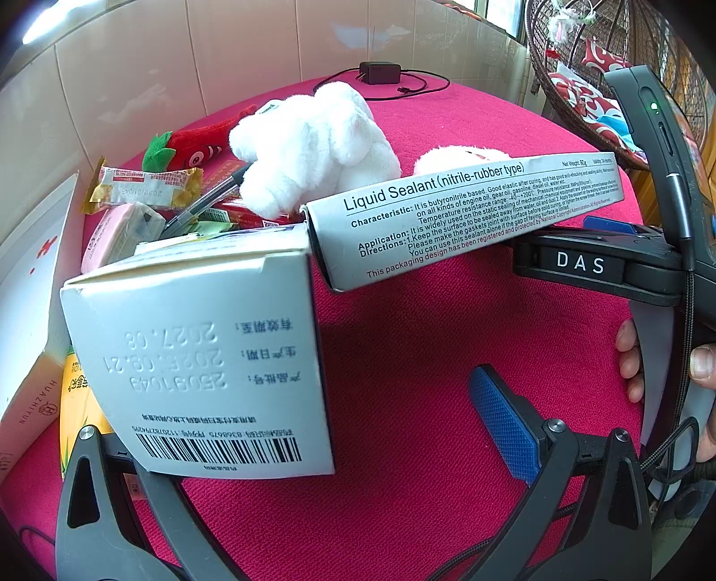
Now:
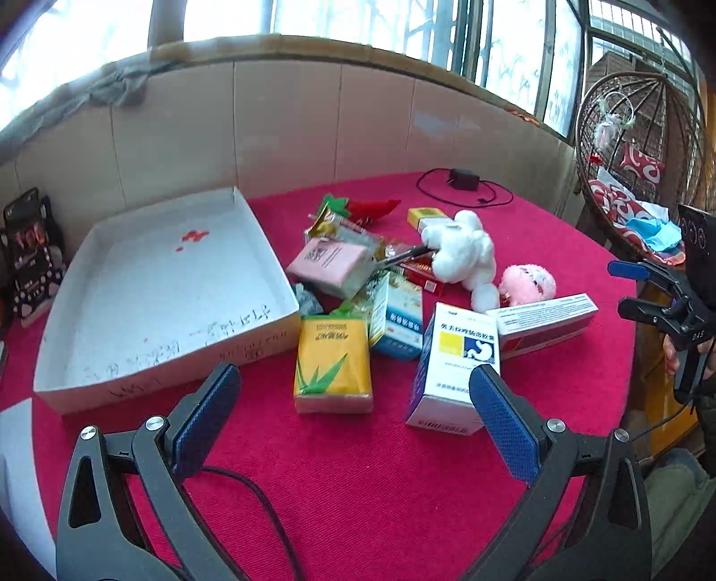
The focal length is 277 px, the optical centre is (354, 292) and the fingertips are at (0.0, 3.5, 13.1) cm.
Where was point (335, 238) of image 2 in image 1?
[111, 203]
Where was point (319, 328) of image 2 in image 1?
[73, 370]
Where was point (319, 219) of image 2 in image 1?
[95, 183]
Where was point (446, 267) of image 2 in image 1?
[264, 190]
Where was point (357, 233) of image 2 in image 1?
[139, 181]
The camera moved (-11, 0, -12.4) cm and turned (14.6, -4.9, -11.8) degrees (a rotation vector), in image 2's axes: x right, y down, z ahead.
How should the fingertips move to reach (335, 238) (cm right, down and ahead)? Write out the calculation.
Match in image 1: (111, 203)
Lens distortion: too large to triangulate
Estimated depth ≈ 26.6 cm
Right of the camera = (x - centre x) * depth / focal length = (335 - 354) * 26.6 / 277 = -1.8 cm
Down from the camera = (y - centre y) * depth / focal length = (238 - 292) * 26.6 / 277 = -5.2 cm
Offset = (right, down, depth) - fingertips = (-1.8, -5.2, 26.6) - (0.0, 3.5, 13.1) = (-1.8, -8.7, 13.5) cm
If I closed now, would that point be between the fingertips? no
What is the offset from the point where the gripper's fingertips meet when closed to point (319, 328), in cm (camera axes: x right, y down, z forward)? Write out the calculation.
Match in image 1: (73, 370)
Lens distortion: too large to triangulate
Estimated depth ≈ 20.3 cm
Right of the camera = (x - centre x) * depth / focal length = (319 - 354) * 20.3 / 277 = -2.6 cm
Down from the camera = (y - centre y) * depth / focal length = (328 - 292) * 20.3 / 277 = 2.6 cm
Offset = (right, down, depth) - fingertips = (-2.6, 2.6, 20.3) - (0.0, 3.5, 13.1) = (-2.6, -0.9, 7.2) cm
If I closed now, would that point be between the fingertips? no
